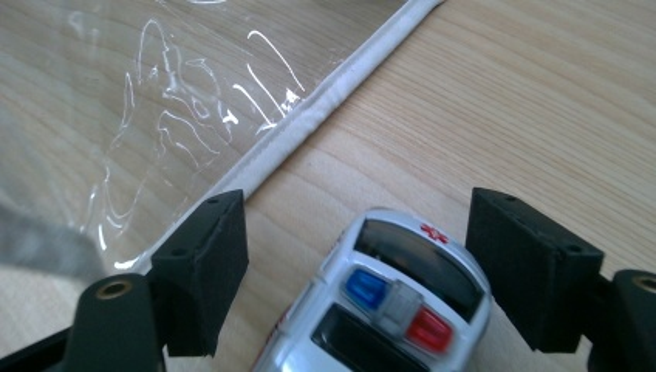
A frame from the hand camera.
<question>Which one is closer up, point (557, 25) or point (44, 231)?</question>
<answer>point (44, 231)</answer>
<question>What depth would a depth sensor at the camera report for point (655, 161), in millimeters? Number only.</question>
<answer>128</answer>
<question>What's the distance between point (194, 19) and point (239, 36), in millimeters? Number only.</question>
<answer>25</answer>
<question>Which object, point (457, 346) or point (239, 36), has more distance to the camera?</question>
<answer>point (239, 36)</answer>
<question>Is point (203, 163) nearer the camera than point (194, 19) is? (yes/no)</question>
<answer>Yes.</answer>
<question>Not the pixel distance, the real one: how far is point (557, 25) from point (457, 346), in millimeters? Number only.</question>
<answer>173</answer>
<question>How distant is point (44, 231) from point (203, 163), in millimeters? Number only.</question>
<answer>55</answer>
